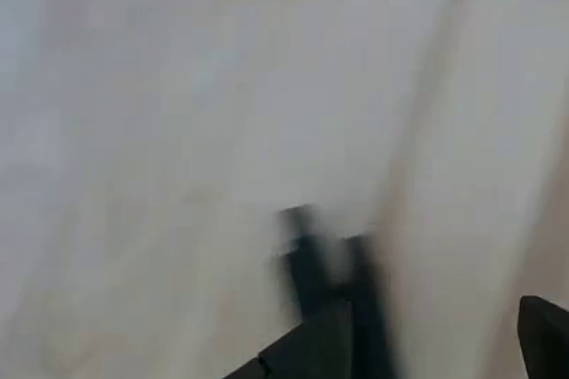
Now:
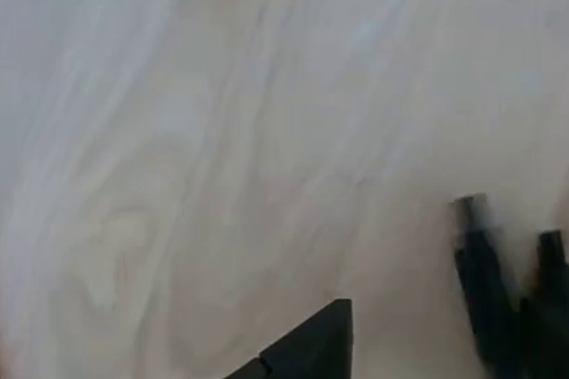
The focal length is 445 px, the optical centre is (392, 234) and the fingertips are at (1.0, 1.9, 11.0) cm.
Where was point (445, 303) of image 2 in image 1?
[278, 299]
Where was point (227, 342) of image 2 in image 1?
[92, 339]
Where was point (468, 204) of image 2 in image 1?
[298, 214]
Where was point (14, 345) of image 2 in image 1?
out of view
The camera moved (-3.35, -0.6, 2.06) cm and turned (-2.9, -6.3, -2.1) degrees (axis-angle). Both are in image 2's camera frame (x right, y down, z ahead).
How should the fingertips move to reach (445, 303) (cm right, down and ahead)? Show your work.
In image 1: (278, 299)
Lens distortion: small
Without the rotation = (278, 299) rotated by (2.9, 6.3, 2.1) degrees = (328, 272)
Disparity in x = 328 − 445 = -117 px
Pixels from centre = 328 − 392 = -64 px
Depth = (focal length × move right − pixels from centre × move ahead) / disparity = (445 × (-3.35) − (-64) × 2.06) / (-117) = (-1490.75 − (-131.84)) / (-117) = -1358.91 / (-117) = 11.6 cm
Right of the camera = (x − centre x) × depth / focal length = (445 − 392) × 11.6 / 445 = 1.4 cm
Down from the camera = (y − centre y) × depth / focal length = (303 − 234) × 11.6 / 445 = 1.8 cm
Offset = (right, down, depth) − fingertips = (1.4, 1.8, 11.6) − (1.0, 1.9, 11.0) = (0.4, -0.1, 0.6) cm
Is that point where the fingertips would close? maybe
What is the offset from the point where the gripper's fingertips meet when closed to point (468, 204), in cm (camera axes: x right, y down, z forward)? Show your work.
In image 1: (298, 214)
Lens distortion: small
Without the rotation = (298, 214) rotated by (2.9, 6.3, 2.1) degrees = (349, 189)
Disparity in x = 349 − 468 = -119 px
Pixels from centre = 349 − 392 = -43 px
Depth = (focal length × move right − pixels from centre × move ahead) / disparity = (445 × (-3.35) − (-43) × 2.06) / (-119) = (-1490.75 − (-88.58)) / (-119) = -1402.17 / (-119) = 11.8 cm
Right of the camera = (x − centre x) × depth / focal length = (468 − 392) × 11.8 / 445 = 2.0 cm
Down from the camera = (y − centre y) × depth / focal length = (204 − 234) × 11.8 / 445 = -0.8 cm
Offset = (right, down, depth) − fingertips = (2.0, -0.8, 11.8) − (1.0, 1.9, 11.0) = (1.0, -2.7, 0.8) cm
Is that point where the fingertips would close? no
